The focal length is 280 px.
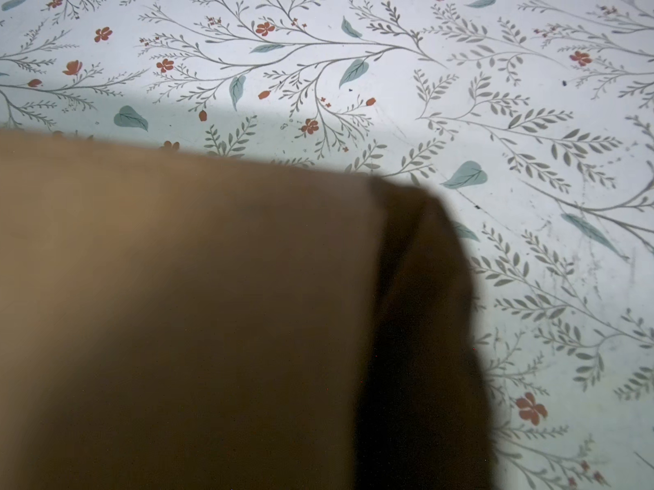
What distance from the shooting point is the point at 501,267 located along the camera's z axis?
0.171 metres

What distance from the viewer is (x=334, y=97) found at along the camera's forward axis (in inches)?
8.38

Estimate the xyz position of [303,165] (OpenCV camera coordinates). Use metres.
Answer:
(-0.017, -0.054, 0.197)

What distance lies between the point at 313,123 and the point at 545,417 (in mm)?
221

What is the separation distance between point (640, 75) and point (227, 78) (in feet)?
1.054

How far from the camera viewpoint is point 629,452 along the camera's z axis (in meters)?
0.142

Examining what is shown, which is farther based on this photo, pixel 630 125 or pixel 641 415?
pixel 630 125

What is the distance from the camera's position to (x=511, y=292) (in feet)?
0.546

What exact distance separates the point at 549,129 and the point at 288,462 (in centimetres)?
25.0

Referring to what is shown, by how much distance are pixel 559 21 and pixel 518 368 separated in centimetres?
26.5

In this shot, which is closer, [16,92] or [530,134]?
[530,134]

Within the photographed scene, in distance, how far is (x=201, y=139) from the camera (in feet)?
0.678

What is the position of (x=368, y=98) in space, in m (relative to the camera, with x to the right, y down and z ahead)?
(0.032, -0.107, 0.211)

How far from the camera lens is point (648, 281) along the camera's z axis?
0.541ft

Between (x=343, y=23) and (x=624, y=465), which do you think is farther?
(x=343, y=23)

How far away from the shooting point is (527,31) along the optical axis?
224mm

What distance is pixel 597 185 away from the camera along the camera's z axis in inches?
7.22

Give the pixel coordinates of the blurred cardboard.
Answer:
(161, 297)
